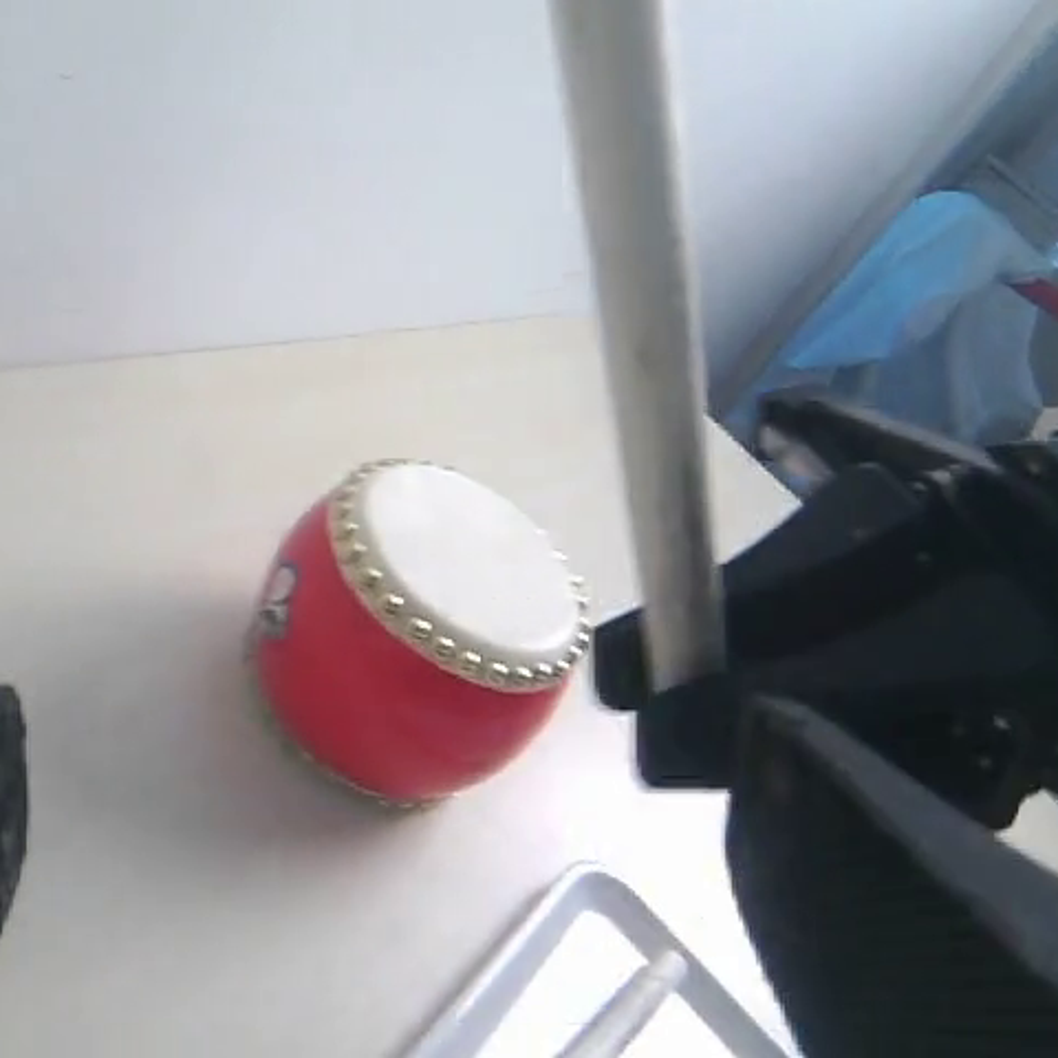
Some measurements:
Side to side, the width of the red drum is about 6 inches.
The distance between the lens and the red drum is 16 inches.
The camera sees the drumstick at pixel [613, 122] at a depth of 6 inches.
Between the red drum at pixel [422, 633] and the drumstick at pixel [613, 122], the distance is 11 inches.
